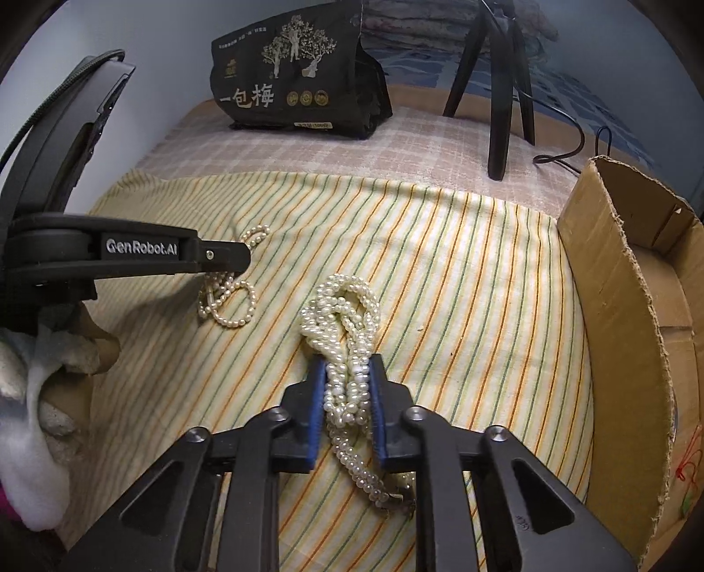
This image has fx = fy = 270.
Comparing the spot at (194,326) with the spot at (243,237), the nearer to the camera is the spot at (194,326).
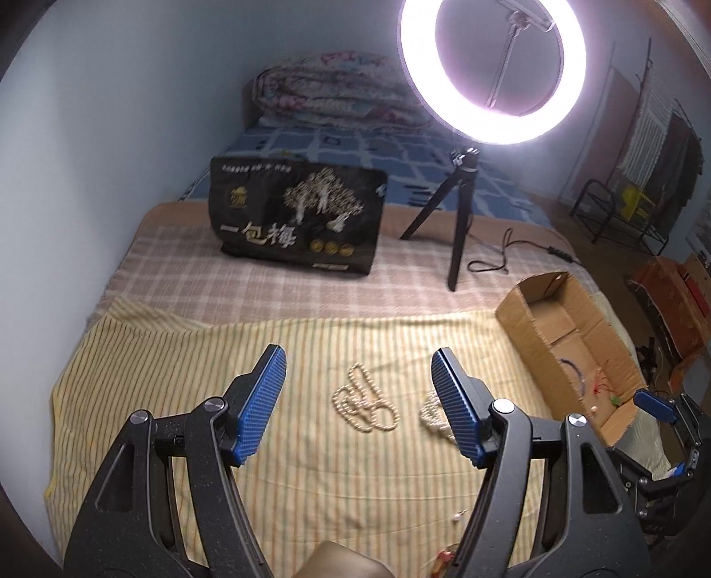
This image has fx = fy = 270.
Comparing the spot at (131,217) with the spot at (246,474), the nearer to the camera is the spot at (246,474).
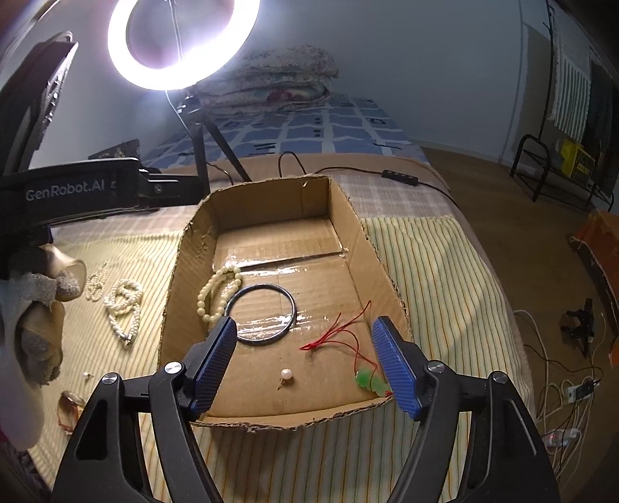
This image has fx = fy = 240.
Comparing the spot at (267,309) with the spot at (346,402), the nearer to the camera is the spot at (346,402).
